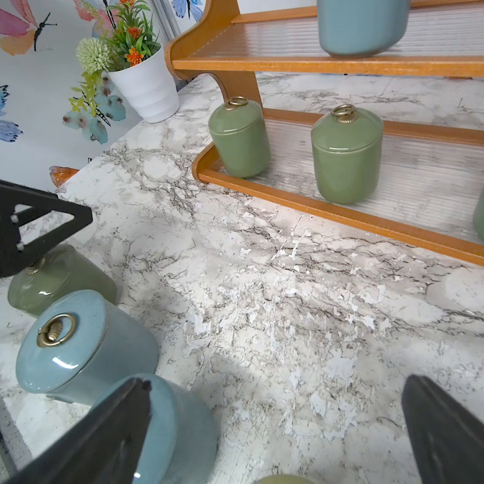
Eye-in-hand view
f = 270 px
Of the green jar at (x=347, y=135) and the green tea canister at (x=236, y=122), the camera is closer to the green jar.
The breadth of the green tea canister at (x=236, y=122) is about seventy-one millimetres.
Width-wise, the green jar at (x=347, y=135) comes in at seventy millimetres.
